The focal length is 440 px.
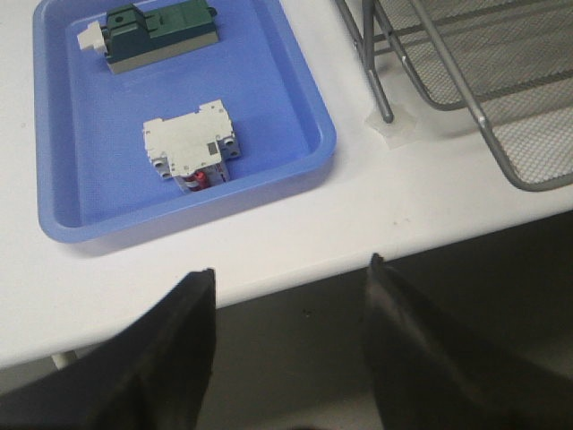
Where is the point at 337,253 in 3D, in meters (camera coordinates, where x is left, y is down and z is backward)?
(-0.041, 0.048, -0.357)

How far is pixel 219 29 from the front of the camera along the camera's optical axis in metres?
0.48

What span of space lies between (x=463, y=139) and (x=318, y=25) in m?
0.20

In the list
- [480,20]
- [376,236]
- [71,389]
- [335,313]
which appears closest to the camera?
[71,389]

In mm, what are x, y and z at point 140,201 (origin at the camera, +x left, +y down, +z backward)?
(132, 5, -396)

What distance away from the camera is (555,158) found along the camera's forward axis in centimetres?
37.3

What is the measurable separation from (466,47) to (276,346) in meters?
0.81

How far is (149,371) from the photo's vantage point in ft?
0.25

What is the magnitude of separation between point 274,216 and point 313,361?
0.73m

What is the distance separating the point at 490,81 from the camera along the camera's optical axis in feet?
1.33

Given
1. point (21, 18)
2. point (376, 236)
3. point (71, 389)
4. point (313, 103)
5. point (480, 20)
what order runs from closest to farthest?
point (71, 389) < point (376, 236) < point (313, 103) < point (480, 20) < point (21, 18)

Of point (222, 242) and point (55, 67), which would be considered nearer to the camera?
point (222, 242)

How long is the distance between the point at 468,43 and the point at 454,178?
145 mm

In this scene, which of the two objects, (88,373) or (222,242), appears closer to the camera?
(88,373)

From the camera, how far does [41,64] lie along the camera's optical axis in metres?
0.45

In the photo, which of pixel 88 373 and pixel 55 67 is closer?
pixel 88 373

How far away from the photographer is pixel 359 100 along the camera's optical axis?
425 millimetres

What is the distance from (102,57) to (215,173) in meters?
0.22

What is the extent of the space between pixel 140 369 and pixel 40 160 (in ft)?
1.26

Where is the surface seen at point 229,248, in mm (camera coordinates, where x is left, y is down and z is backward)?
(48, 45, -367)

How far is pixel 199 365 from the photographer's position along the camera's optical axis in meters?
0.10

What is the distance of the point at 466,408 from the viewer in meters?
0.07

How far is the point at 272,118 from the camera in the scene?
0.42 meters
